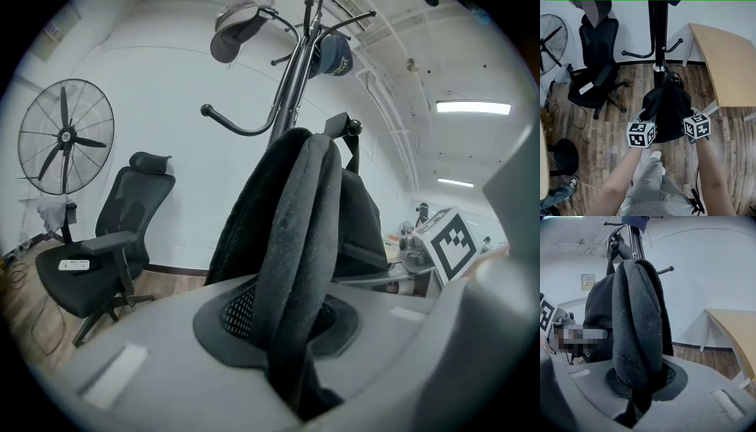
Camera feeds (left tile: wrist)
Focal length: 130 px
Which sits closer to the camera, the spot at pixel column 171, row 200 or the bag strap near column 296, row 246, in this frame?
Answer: bag strap near column 296, row 246
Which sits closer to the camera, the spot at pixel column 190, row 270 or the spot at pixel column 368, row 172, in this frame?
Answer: spot at pixel column 190, row 270
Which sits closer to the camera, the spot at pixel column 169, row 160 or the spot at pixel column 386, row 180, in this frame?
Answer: spot at pixel column 169, row 160
